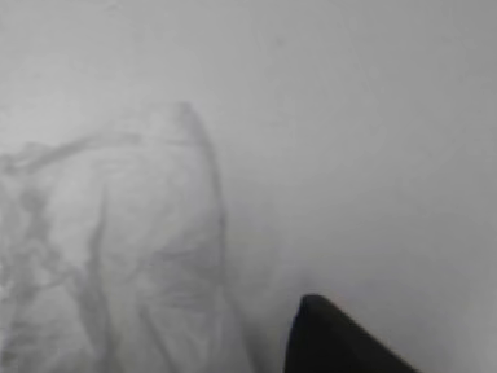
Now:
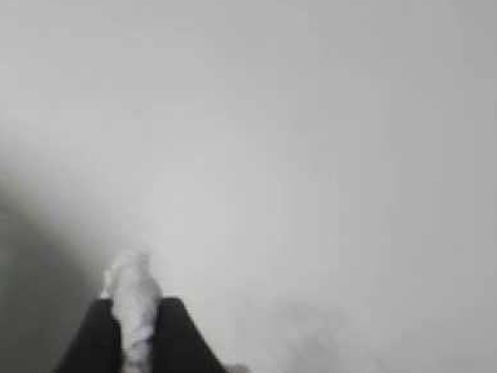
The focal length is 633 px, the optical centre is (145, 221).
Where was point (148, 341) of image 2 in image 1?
moved
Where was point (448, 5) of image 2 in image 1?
out of view
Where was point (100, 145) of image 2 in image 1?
out of view
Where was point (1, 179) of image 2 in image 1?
out of view
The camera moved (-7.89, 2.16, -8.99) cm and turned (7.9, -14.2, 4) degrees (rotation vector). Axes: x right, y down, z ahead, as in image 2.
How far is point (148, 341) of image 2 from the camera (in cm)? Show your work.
Match in image 1: it moved, so can't triangulate
Depth ≈ 10.3 cm
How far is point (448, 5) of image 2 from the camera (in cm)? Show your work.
Match in image 1: out of view, so can't triangulate
Depth ≈ 22.9 cm
